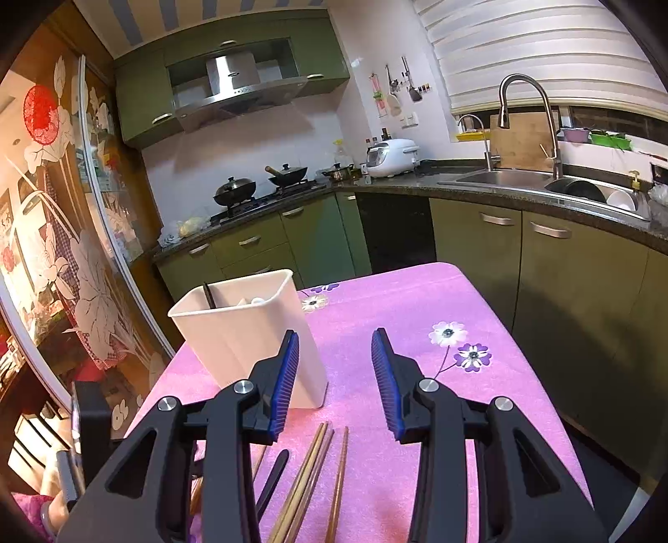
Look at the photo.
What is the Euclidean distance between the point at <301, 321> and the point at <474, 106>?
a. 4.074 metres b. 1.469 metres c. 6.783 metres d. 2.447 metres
b
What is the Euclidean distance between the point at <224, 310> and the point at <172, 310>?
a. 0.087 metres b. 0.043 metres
a
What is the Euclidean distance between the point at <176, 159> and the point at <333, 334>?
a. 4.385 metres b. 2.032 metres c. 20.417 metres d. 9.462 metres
b
